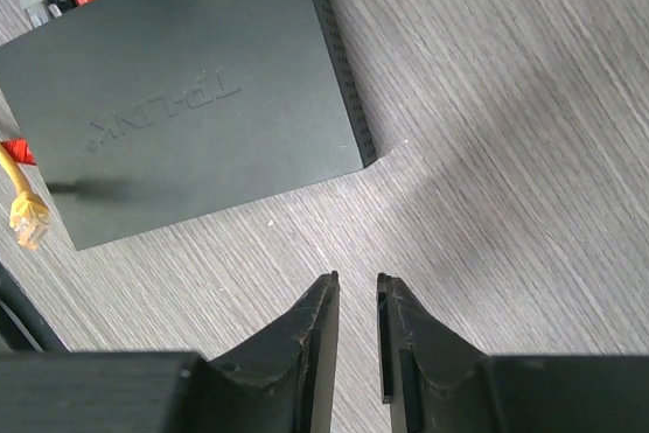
Find the distance between the yellow plug at <29, 212> and the camera.
201mm
Roughly how long would you say the yellow plug at <29, 212> is?
26mm
